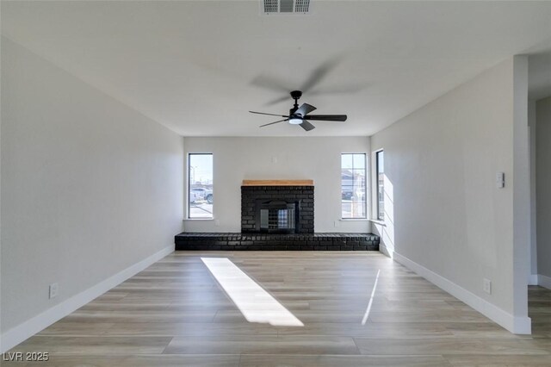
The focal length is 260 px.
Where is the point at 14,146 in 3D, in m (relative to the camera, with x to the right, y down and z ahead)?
(-2.03, -0.29, 2.02)

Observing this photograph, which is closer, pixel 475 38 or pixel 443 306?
pixel 475 38

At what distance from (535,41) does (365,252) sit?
3.87 m

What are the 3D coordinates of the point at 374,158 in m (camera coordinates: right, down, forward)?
(2.12, -0.54, 5.54)

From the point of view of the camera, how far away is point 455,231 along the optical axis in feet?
9.77

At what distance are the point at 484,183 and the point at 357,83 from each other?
63.5 inches

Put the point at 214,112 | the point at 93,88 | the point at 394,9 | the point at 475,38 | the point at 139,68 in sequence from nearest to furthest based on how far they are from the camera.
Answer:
the point at 394,9, the point at 475,38, the point at 139,68, the point at 93,88, the point at 214,112

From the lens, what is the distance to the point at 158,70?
8.18 feet

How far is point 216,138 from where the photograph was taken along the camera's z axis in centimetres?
569

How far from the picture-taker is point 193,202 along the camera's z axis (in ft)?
19.1

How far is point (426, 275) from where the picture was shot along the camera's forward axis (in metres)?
3.51

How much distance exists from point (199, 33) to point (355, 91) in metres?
1.92

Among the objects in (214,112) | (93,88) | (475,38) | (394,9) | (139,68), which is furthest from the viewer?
(214,112)

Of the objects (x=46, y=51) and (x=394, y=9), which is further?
(x=46, y=51)

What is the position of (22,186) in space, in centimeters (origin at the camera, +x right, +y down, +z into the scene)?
(-203, 2, 209)

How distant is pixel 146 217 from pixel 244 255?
183cm

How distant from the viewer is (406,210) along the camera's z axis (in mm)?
4066

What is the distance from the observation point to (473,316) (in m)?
2.49

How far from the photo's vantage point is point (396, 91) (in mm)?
3072

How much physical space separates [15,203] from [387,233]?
5.03 metres

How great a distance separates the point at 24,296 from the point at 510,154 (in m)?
4.22

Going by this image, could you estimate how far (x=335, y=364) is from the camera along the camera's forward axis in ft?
5.97
